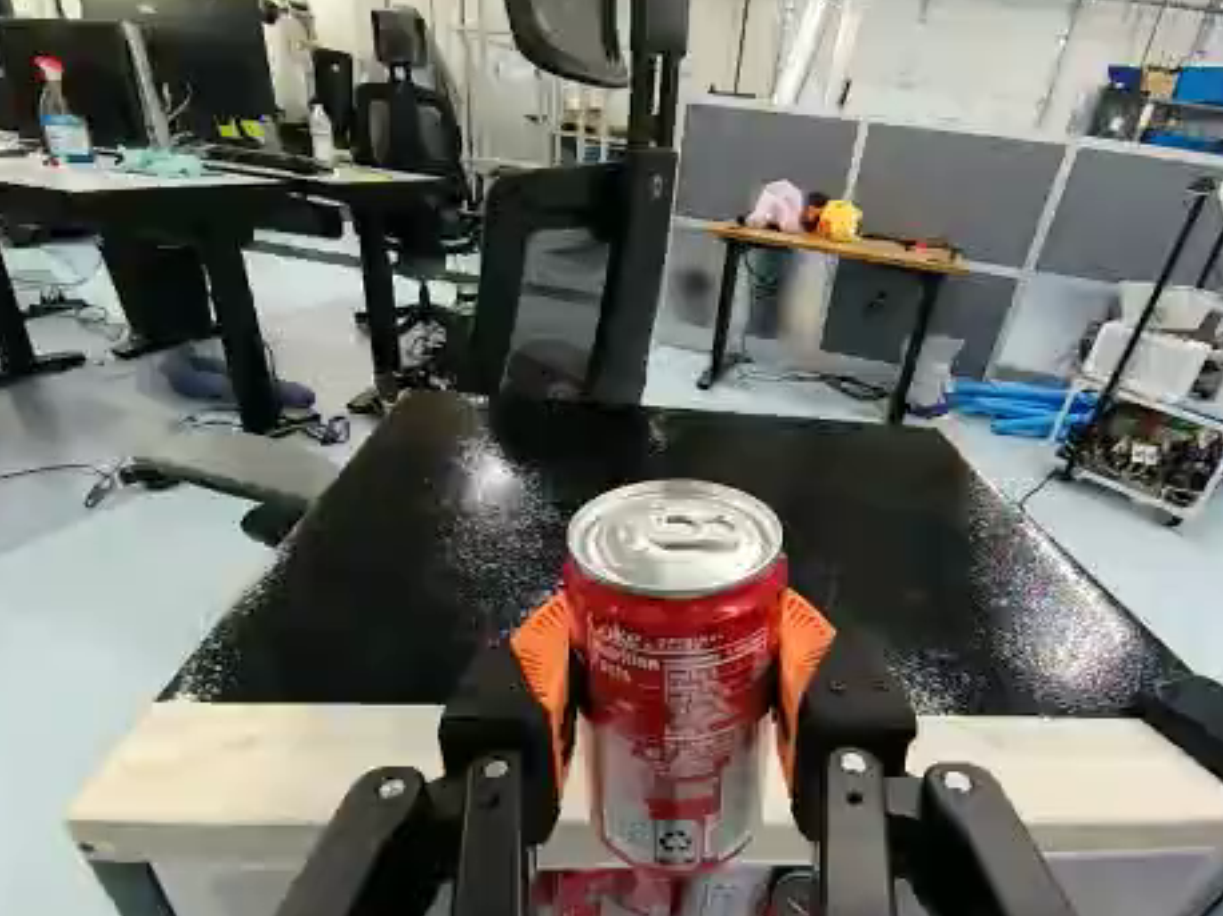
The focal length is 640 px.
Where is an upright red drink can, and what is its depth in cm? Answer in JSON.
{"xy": [682, 642], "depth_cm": 14.5}
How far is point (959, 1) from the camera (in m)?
5.560
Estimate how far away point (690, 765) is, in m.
0.167
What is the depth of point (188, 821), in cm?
20.0
